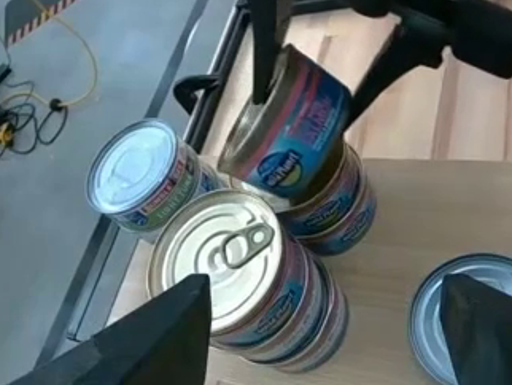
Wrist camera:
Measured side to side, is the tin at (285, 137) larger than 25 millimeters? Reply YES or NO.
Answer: YES
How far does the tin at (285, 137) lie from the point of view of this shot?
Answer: It's roughly 28.4 centimeters from the lens.
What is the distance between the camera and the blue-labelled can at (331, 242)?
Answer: About 37.1 centimeters.
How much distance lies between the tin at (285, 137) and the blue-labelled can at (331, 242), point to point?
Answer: ~11.4 centimeters
